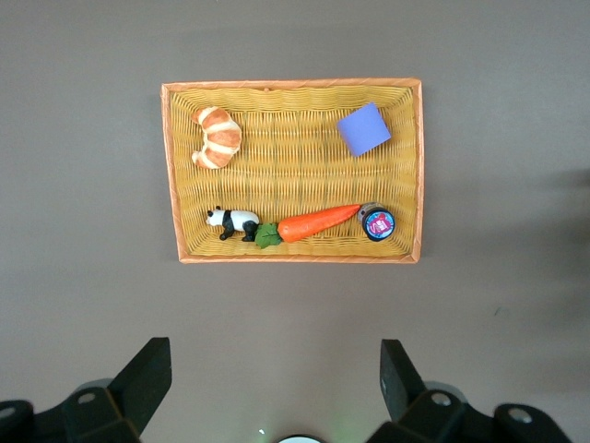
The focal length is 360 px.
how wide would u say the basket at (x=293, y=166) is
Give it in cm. 27.8cm
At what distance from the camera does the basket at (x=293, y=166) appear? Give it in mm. 614mm
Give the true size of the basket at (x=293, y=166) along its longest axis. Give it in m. 0.398m
